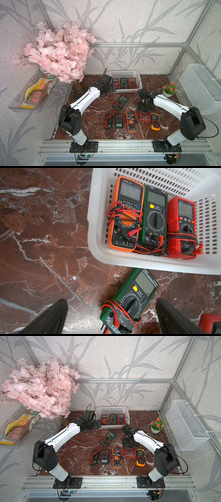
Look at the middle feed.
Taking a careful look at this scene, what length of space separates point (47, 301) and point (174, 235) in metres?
0.362

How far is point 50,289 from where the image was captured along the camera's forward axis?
0.220 meters

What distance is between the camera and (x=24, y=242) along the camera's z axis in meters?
0.213

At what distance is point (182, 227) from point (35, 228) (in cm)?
38.7

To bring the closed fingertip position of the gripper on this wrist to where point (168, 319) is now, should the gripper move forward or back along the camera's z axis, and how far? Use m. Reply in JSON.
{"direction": "back", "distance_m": 0.019}

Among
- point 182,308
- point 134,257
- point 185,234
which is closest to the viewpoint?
point 134,257

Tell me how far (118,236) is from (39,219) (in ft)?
0.633

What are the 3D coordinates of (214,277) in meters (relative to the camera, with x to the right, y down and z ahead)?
(0.419, 0.100, 0.371)

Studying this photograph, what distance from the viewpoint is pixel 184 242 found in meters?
0.260

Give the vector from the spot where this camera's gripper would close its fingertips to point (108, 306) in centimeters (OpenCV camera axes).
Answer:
(-0.5, 6.8, 11.9)

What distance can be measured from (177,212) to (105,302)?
11.95 inches

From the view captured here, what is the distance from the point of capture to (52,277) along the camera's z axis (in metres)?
0.222

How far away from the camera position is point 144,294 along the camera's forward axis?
247mm

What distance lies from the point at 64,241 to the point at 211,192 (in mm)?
437

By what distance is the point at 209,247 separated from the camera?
25.9 centimetres

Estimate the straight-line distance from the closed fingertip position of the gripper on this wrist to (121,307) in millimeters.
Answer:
140

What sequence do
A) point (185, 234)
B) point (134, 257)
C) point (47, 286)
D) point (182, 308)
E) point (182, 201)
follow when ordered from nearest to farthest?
1. point (134, 257)
2. point (47, 286)
3. point (185, 234)
4. point (182, 201)
5. point (182, 308)

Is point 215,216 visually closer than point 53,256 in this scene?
No

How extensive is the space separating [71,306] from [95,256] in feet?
0.524

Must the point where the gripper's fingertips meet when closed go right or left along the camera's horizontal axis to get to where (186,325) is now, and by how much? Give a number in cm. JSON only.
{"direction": "right", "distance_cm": 4.8}

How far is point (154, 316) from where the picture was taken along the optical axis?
28.7 cm

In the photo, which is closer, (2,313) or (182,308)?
(2,313)

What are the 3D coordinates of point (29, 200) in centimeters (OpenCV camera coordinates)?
(-19.2, -11.3, 22.2)

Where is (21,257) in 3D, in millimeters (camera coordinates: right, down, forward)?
(-200, 13, 209)

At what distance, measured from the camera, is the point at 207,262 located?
253mm

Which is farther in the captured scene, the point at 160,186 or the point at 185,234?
the point at 160,186

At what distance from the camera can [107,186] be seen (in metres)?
0.270
